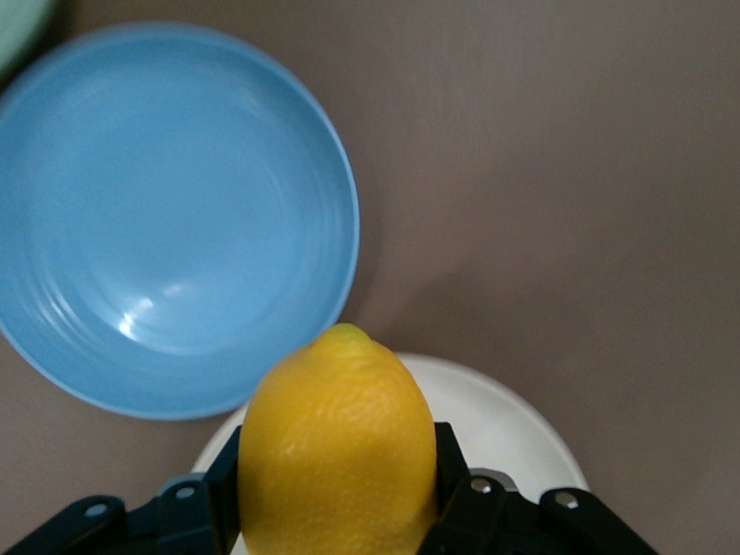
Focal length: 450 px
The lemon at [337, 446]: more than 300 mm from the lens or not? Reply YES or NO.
NO
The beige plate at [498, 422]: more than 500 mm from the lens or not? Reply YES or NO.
NO
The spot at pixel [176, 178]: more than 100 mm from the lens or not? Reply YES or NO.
YES
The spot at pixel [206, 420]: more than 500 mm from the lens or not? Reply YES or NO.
NO
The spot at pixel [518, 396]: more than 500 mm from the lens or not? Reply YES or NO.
NO
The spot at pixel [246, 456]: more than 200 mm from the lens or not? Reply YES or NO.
NO
